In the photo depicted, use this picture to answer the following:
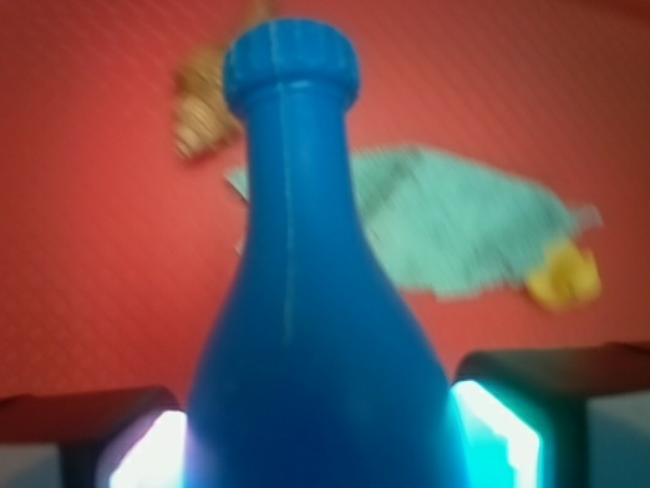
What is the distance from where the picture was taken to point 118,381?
17.5 centimetres

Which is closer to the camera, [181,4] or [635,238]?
[181,4]

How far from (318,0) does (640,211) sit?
0.199 m

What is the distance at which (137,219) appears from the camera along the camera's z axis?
17.7 centimetres

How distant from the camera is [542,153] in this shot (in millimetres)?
205

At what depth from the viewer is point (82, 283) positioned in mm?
174

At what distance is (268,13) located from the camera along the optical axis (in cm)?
18.4

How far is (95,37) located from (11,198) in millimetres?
78

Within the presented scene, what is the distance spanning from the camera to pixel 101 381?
17.5 cm

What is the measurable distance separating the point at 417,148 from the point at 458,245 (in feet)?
0.160

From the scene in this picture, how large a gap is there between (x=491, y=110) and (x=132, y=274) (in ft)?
0.604

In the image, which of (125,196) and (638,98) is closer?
(125,196)

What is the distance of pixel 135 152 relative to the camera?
17.6 cm

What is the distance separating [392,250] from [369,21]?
4.18 inches

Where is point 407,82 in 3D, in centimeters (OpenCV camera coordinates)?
(3.9, -7.5, 19.4)

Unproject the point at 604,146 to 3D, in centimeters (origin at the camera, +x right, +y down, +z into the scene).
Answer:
(14.7, -5.2, 21.1)

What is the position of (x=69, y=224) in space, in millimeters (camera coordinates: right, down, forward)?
(-110, -9, 173)

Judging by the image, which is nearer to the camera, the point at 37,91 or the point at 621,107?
the point at 37,91

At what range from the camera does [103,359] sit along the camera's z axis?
175 mm

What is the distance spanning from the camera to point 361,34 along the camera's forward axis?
191 mm

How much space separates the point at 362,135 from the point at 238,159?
0.189 ft
